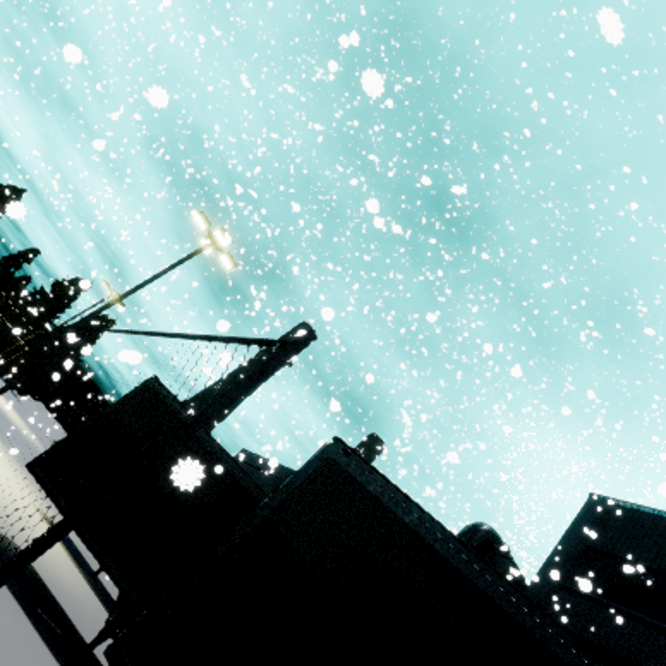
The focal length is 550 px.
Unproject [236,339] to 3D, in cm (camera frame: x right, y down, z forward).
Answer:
(-51, 3, 305)

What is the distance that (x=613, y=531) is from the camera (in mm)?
20255

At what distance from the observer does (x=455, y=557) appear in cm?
521

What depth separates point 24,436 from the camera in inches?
1378

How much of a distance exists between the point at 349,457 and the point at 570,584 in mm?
17783

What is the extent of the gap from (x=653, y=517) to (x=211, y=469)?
1727cm

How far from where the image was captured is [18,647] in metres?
8.21

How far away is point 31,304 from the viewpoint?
218 feet

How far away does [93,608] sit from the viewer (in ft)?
49.3

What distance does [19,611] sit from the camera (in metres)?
9.46

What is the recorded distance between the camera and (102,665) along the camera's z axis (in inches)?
456

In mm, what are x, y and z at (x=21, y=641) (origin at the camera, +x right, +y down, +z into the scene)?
(-4495, 4497, 8544)

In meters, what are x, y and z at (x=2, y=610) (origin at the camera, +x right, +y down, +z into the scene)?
(-4.91, 4.16, 8.80)

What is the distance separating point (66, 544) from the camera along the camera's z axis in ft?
61.4

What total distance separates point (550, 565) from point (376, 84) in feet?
71.5

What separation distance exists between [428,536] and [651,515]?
1888cm
